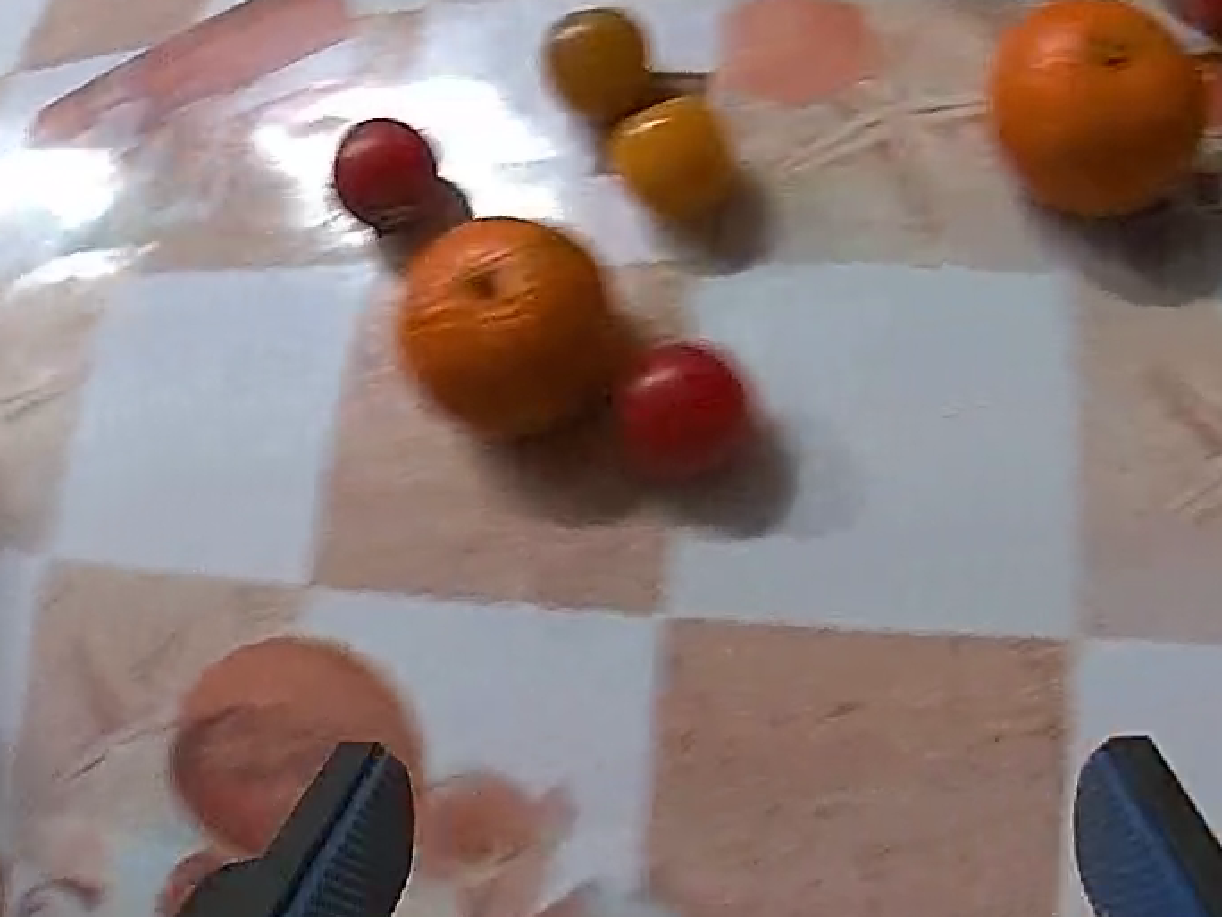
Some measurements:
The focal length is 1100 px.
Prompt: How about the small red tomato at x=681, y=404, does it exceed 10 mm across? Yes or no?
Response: Yes

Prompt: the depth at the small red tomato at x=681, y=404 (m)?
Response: The camera is 0.168 m from the small red tomato at x=681, y=404.

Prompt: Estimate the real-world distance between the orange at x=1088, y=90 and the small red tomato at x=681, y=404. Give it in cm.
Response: I get 8.3 cm.

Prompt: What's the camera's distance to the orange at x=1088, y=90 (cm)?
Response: It's about 16.3 cm away.

